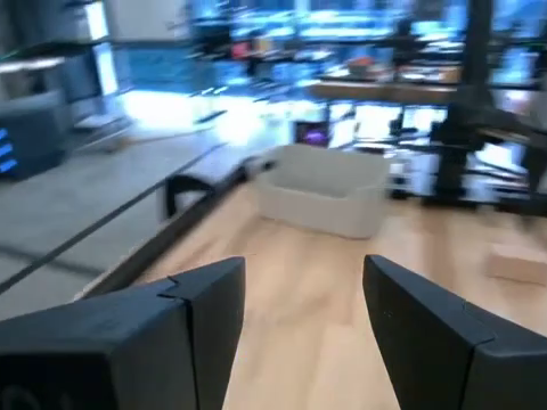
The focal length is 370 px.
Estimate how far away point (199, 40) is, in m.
4.003
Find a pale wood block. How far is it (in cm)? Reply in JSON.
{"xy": [520, 263], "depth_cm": 41.6}
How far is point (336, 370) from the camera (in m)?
0.317
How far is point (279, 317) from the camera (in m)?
0.376
